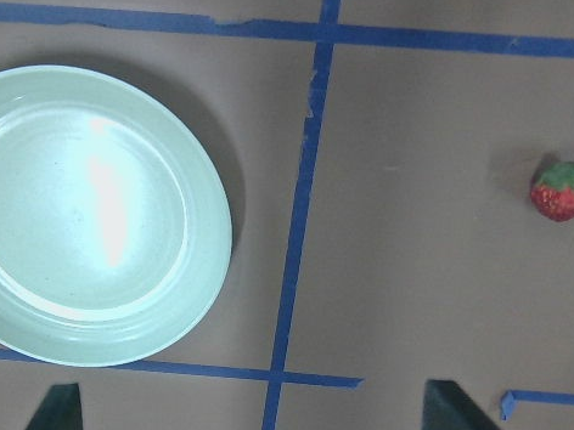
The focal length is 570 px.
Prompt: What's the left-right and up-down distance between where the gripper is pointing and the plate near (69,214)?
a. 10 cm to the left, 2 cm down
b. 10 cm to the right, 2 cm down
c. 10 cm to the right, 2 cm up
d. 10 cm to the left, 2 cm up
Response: d

